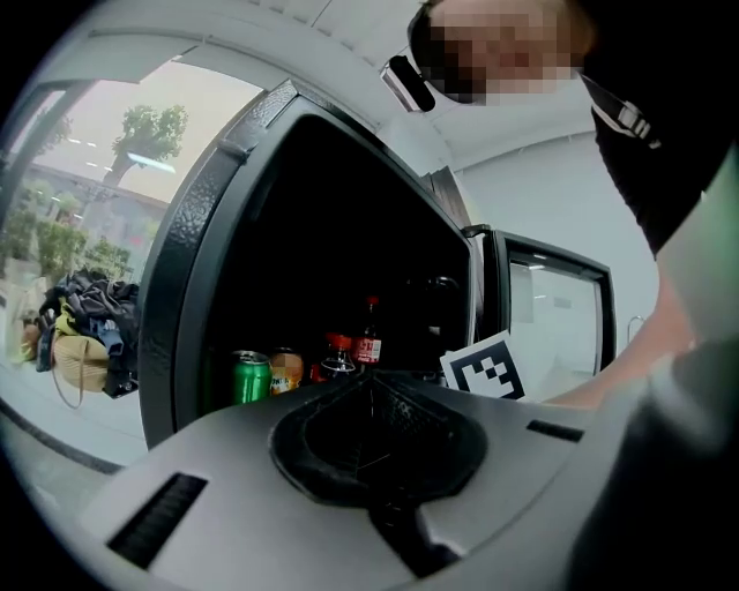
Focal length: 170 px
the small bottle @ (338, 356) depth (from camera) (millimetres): 284
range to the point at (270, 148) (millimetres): 85
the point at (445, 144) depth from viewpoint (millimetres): 1527
